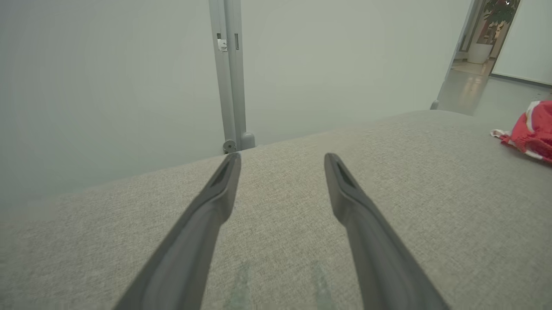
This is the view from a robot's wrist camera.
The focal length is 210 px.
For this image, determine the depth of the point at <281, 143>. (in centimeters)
31.4 cm.
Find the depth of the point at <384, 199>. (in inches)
7.7 in.
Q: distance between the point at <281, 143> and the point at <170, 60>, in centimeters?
31.2 cm.
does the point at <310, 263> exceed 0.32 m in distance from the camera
Nope.
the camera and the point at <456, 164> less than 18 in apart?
Yep.
